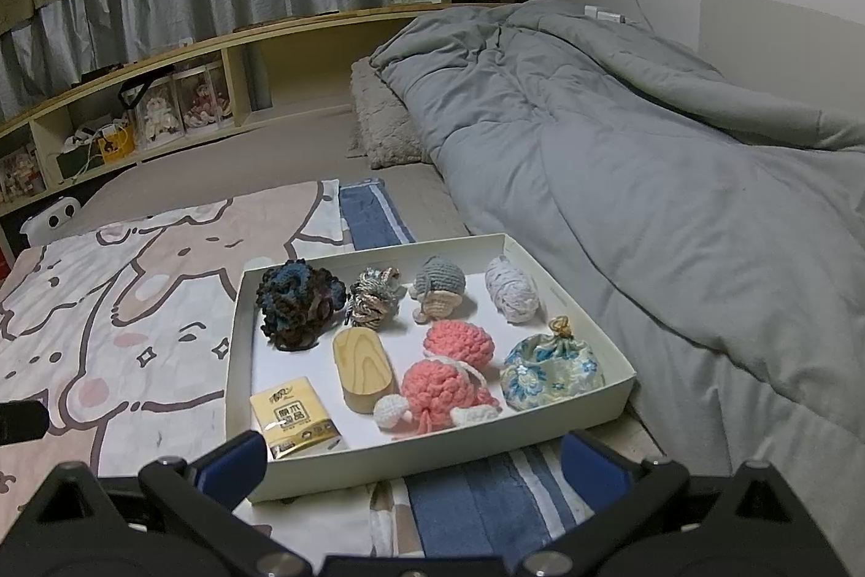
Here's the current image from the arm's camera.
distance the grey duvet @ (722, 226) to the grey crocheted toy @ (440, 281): 11 in.
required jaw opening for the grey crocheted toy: 2 in.
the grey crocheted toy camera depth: 18 in.
